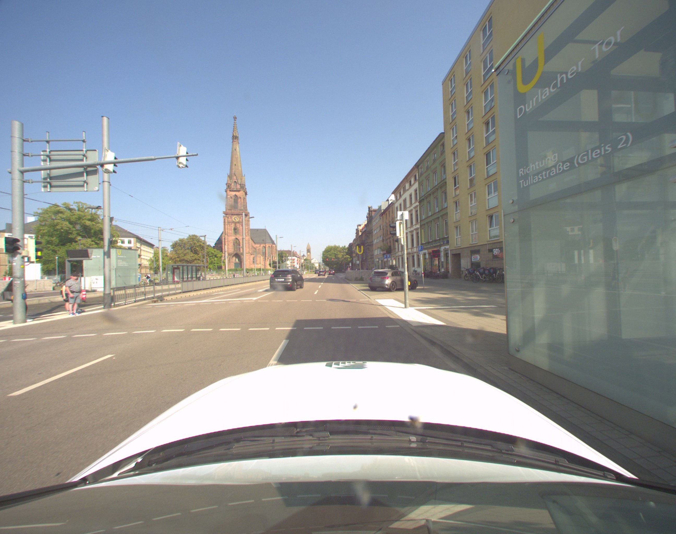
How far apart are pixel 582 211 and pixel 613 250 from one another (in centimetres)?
46

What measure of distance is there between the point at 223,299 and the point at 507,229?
1368cm

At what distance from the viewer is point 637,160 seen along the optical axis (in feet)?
6.59

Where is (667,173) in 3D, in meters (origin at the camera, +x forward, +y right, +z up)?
(1.85, 2.37, 0.66)

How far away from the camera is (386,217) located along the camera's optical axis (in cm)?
6100

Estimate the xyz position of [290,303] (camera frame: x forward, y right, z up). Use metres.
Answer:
(11.09, -2.27, -1.66)

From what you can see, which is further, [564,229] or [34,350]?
[34,350]

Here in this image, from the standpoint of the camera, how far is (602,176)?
2265 millimetres

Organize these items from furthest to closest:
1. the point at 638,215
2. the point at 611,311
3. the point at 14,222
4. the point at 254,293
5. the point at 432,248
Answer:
1. the point at 432,248
2. the point at 254,293
3. the point at 14,222
4. the point at 611,311
5. the point at 638,215

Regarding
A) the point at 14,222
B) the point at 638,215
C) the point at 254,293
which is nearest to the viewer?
the point at 638,215

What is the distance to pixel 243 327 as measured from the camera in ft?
21.4

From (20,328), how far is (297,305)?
8444 mm

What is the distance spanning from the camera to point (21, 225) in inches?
350

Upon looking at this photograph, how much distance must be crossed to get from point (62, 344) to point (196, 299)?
9775 millimetres

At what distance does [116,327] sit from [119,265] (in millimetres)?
24680

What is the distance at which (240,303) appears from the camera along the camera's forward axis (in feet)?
37.8

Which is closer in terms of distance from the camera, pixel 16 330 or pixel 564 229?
pixel 564 229

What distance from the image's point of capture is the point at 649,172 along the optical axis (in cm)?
193

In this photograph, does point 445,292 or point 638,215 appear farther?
point 445,292

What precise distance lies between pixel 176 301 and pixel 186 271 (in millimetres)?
27009

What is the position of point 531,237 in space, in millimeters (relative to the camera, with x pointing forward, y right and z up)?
(3011, 2251, 323)

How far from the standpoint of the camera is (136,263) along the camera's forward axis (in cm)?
2830

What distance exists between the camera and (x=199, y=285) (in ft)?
67.1
